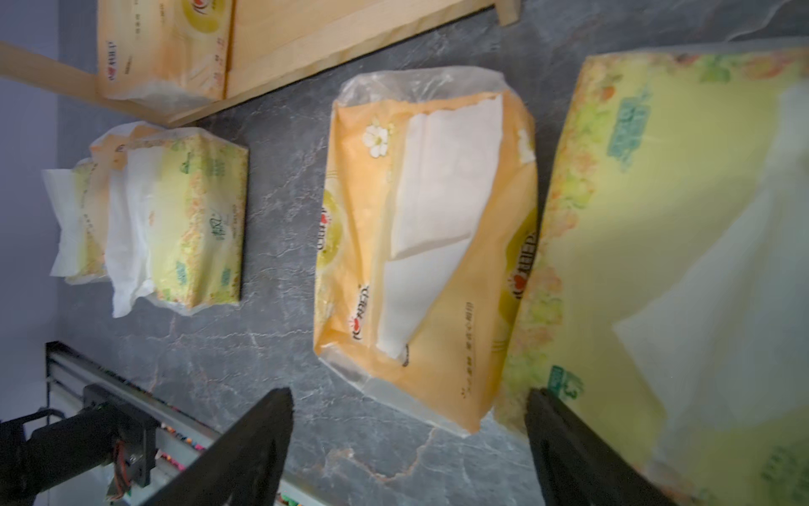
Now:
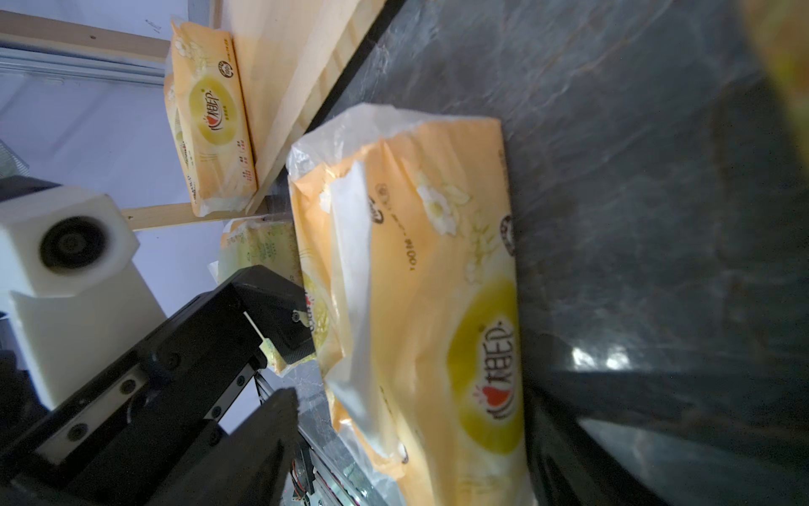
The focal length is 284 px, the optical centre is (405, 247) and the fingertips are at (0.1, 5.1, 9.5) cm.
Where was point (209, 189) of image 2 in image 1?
[170, 70]
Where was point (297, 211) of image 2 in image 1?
[334, 135]
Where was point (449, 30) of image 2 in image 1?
[508, 51]
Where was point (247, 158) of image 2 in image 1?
[223, 61]
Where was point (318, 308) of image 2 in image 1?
[334, 227]
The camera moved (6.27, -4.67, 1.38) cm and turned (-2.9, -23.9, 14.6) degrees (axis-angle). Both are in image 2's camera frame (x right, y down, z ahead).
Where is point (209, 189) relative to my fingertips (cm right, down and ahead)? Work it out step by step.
Same point in image 1: (170, 70)
Lens distortion: small
Corrected for the turn = (170, 70) rotated by (2.9, 23.9, -14.6) degrees = (293, 131)
Parallax in x = 293 - 209 = 84 px
Pixels from centre = 293 - 405 = -112 px
Depth = (focal length * move right - pixels from centre * move ahead) / parallax = (284 * 6.27 - (-112) * 1.38) / 84 = (1780.68 - (-154.56)) / 84 = 1935.24 / 84 = 23.0 cm
Right of the camera: about -15.9 cm
Down from the camera: about -4.4 cm
From the fingertips = (right, down, depth) - fingertips = (-15.9, -4.4, 23.0) - (0.1, 5.1, 9.5) = (-16.0, -9.5, 13.5) cm
Is that point where the fingertips would close? no
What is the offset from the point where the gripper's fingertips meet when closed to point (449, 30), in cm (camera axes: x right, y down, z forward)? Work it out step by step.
Same point in image 1: (508, 51)
Lens distortion: small
Corrected for the turn = (508, 51) rotated by (2.9, 23.9, -14.6) degrees = (604, -68)
Parallax in x = 604 - 449 = 155 px
Pixels from centre = 604 - 405 = 199 px
Depth = (focal length * move right - pixels from centre * move ahead) / parallax = (284 * 6.27 - 199 * 1.38) / 155 = (1780.68 - 274.62) / 155 = 1506.06 / 155 = 9.7 cm
Right of the camera: about 1.5 cm
Down from the camera: about -6.9 cm
From the fingertips = (right, down, depth) - fingertips = (1.5, -6.9, 9.7) - (0.1, 5.1, 9.5) = (1.4, -12.0, 0.2) cm
Is that point where the fingertips would close? no
